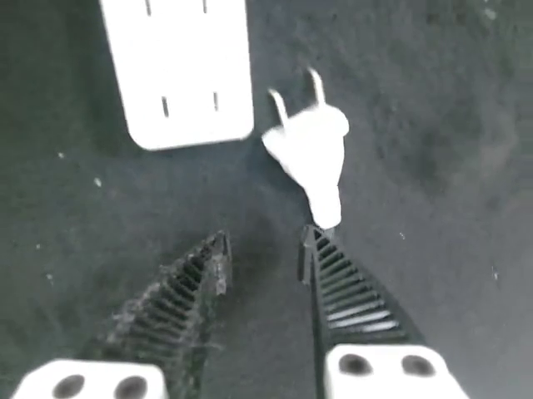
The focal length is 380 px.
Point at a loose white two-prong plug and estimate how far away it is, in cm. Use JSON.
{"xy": [312, 150], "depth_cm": 12.2}
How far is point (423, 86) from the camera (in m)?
0.130
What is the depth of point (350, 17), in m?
0.112
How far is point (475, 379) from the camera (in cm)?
23.5
